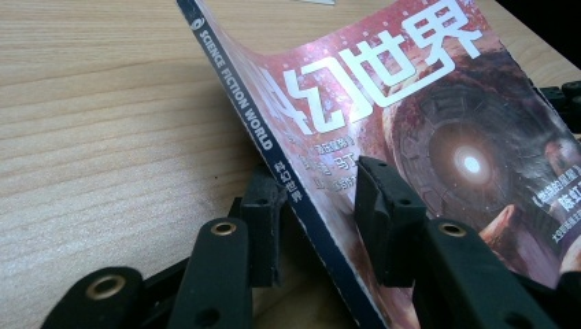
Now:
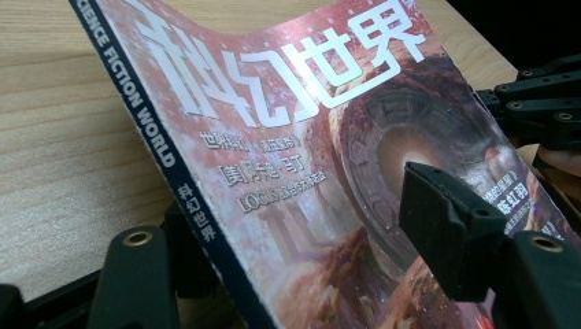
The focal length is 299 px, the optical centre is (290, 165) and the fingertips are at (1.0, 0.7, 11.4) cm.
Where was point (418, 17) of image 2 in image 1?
[475, 13]
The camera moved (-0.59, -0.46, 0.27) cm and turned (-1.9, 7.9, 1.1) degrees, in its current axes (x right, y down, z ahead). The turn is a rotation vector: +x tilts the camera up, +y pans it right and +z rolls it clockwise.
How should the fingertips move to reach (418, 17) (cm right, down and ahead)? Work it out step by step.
Same point in image 1: (475, 13)
Lens distortion: small
Without the rotation = (475, 13) rotated by (1.9, -7.9, -1.1) degrees = (422, 9)
Shift in y = 9 − 17 = -8 px, too small to triangulate
Depth ≈ 17.4 cm
Right of the camera = (x − centre x) × depth / focal length = (418 − 290) × 17.4 / 299 = 7.4 cm
Down from the camera = (y − centre y) × depth / focal length = (17 − 165) × 17.4 / 299 = -8.6 cm
Offset = (right, down, depth) − fingertips = (7.4, -8.6, 17.4) − (1.0, 0.7, 11.4) = (6.4, -9.3, 6.0) cm
Would the fingertips close on that exact spot? no
